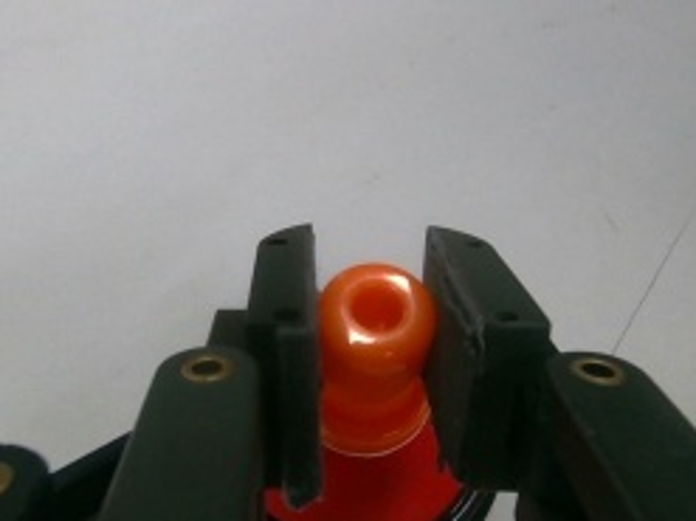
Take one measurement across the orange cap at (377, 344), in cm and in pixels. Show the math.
True size ≈ 3.3 cm
Endpoints: (377, 266), (377, 454)
Size in the image = 454 - 266 = 188 px
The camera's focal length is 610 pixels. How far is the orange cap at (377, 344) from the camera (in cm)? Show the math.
Depth = focal length * true size / size in the image = 610 * 3.3 / 188 = 10.7 cm
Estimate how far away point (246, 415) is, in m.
0.068
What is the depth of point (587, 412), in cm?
6.8
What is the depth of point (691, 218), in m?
0.199
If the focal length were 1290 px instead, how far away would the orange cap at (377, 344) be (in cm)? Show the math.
Depth = focal length * true size / size in the image = 1290 * 3.3 / 188 = 22.6 cm
